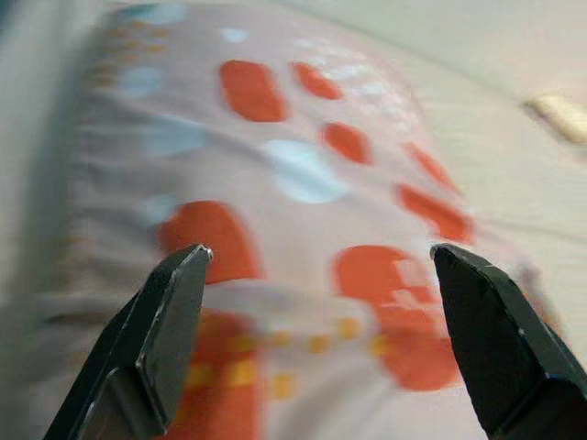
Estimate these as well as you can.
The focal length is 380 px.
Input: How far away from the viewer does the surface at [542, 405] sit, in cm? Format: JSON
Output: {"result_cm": 7}
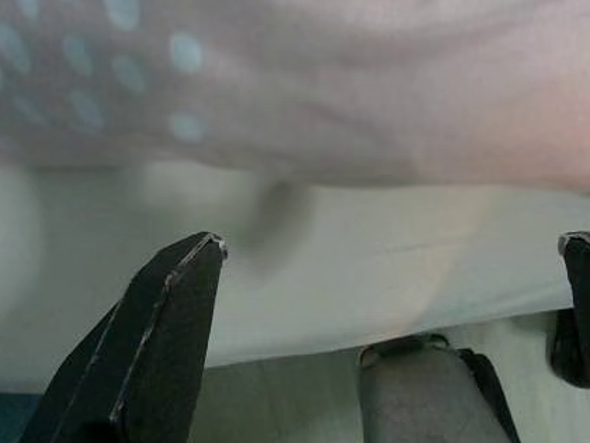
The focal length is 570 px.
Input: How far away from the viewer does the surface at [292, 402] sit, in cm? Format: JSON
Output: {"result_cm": 73}
